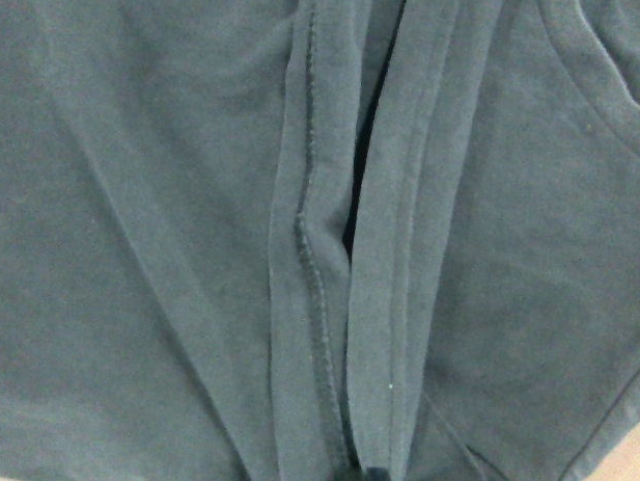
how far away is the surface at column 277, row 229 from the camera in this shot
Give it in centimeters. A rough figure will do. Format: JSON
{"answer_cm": 18}
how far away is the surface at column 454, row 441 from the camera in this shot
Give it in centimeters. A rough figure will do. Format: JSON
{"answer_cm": 17}
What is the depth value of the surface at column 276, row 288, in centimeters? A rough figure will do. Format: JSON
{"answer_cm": 18}
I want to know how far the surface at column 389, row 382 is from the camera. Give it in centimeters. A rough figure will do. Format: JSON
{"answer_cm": 17}
